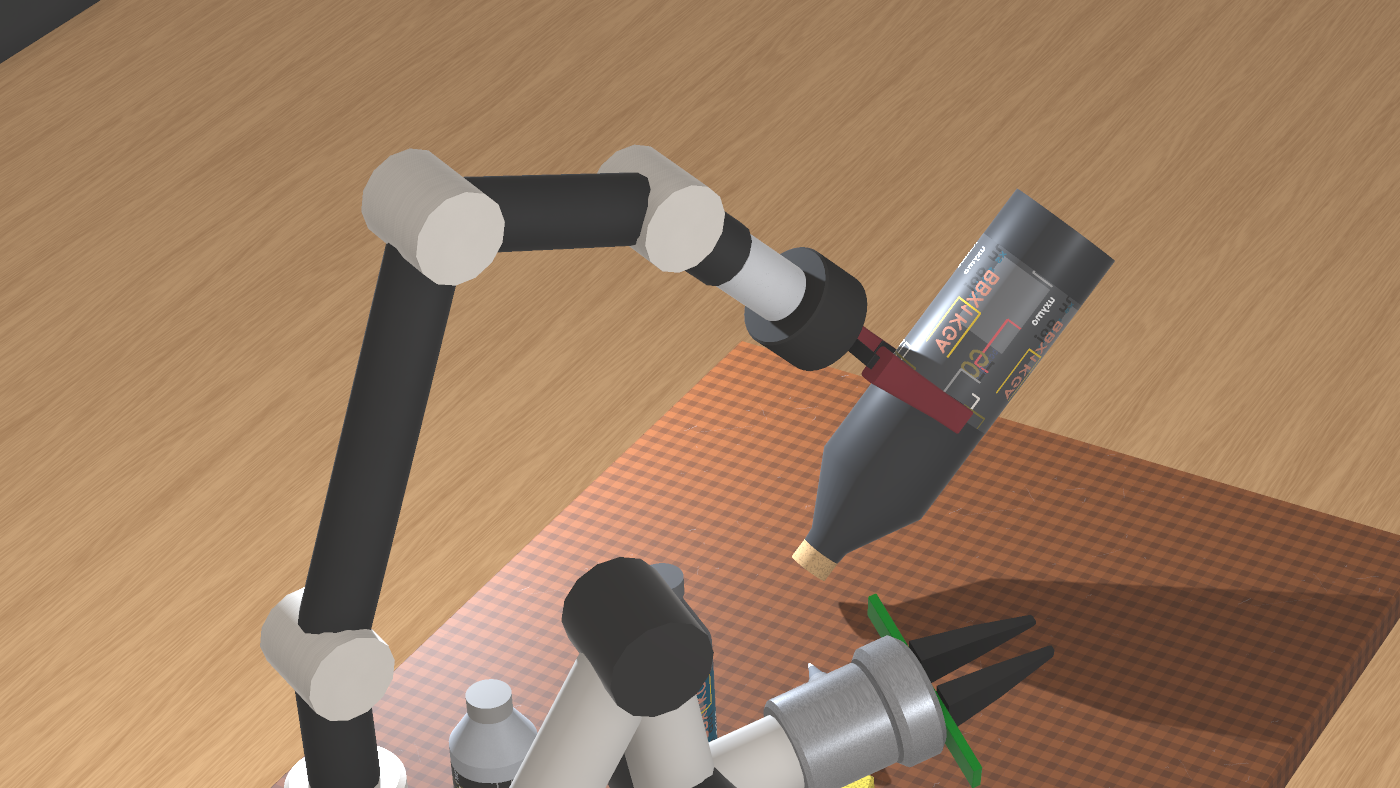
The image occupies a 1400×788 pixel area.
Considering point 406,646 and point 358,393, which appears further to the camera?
point 406,646

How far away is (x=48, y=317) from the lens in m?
4.04

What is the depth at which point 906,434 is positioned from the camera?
228.3cm

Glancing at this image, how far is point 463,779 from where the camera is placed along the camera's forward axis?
2092 millimetres

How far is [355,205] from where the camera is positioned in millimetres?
4238

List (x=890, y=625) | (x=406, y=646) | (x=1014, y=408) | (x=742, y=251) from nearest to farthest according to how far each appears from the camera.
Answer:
(x=890, y=625)
(x=742, y=251)
(x=406, y=646)
(x=1014, y=408)

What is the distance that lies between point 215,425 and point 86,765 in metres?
0.62

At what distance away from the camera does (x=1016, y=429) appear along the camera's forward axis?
2.52m

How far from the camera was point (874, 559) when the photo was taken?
238.8 centimetres

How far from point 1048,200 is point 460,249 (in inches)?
90.24

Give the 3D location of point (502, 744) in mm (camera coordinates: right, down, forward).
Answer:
(-128, 227, 2078)

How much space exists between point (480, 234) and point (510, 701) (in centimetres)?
31.7

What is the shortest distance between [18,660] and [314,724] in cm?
145.0

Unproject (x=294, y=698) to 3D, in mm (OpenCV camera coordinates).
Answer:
(-429, 322, 3392)

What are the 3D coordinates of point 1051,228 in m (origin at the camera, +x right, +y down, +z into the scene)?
(0.248, -0.117, 2.267)

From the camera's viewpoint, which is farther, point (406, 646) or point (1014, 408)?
point (1014, 408)

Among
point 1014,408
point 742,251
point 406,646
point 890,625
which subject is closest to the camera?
point 890,625

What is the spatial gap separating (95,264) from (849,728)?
8.016 ft

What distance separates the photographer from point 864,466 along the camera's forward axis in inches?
90.08

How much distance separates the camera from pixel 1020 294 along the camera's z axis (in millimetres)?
2271

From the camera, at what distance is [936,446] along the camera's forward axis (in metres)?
2.29

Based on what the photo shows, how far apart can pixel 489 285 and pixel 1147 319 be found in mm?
825

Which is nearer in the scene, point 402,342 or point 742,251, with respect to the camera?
point 402,342
